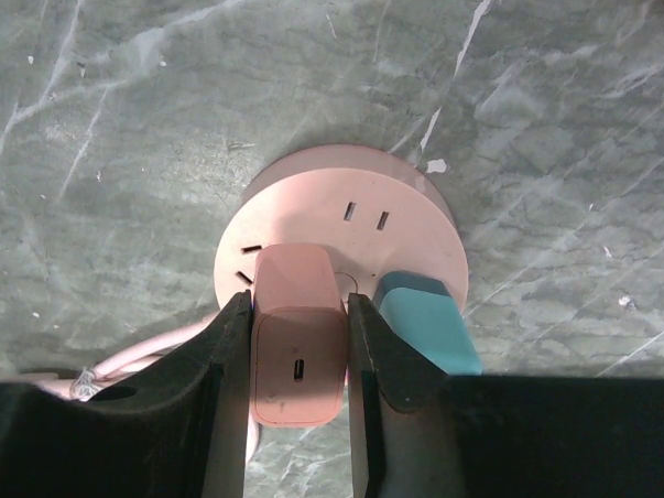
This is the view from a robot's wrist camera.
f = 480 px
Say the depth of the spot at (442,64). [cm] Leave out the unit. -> 17.7
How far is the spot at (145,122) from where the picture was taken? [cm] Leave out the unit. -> 19.1
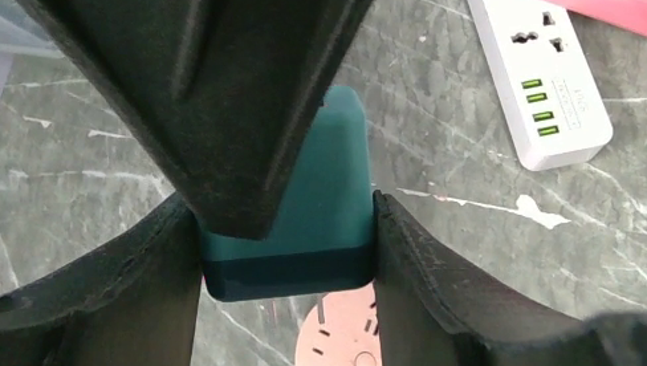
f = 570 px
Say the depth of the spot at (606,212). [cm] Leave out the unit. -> 35.5
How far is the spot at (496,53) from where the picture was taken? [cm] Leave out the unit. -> 36.4
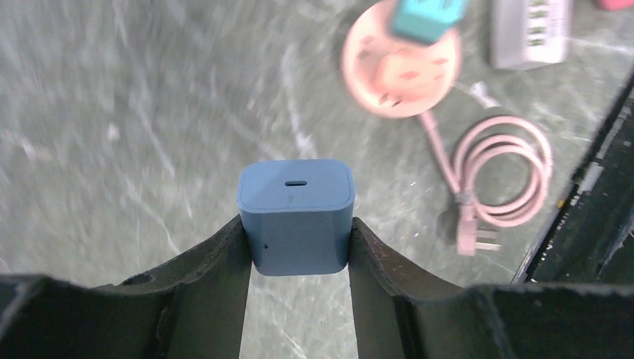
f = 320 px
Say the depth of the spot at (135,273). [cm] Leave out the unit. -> 33.0
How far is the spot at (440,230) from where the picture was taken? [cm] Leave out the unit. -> 33.2
